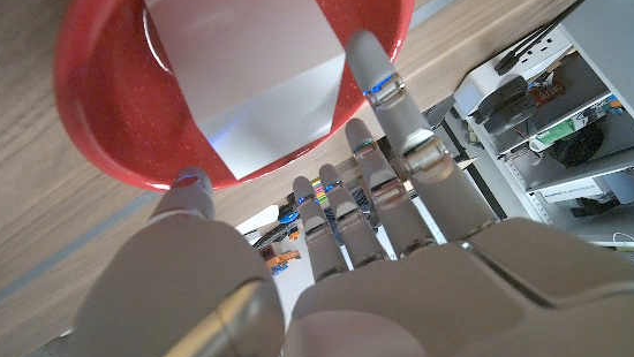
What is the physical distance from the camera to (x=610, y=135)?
157.7cm

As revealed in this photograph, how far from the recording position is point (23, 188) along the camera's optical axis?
0.543ft

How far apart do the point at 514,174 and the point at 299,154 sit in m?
2.22

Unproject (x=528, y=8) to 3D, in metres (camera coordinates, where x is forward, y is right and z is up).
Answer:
(0.337, 0.260, 0.191)

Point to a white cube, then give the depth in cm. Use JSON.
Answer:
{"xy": [241, 73], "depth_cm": 9.9}

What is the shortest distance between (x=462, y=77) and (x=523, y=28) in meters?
0.09

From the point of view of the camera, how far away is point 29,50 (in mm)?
109

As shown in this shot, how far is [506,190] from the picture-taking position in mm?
1935

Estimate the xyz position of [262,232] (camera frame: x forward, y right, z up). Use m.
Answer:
(0.940, -0.206, -0.186)

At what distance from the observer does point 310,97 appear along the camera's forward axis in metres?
0.12

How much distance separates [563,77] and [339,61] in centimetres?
222.6

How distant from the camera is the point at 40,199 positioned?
0.597 ft

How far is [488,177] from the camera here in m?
1.98

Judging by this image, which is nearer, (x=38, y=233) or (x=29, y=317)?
(x=38, y=233)

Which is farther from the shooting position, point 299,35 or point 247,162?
point 247,162

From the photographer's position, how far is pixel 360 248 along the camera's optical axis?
119 mm

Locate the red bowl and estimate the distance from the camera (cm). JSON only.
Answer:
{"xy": [111, 126], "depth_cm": 11.0}

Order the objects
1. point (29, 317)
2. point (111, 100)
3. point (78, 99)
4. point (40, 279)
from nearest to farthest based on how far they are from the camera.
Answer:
point (78, 99)
point (111, 100)
point (40, 279)
point (29, 317)

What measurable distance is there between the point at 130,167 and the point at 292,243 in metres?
2.11
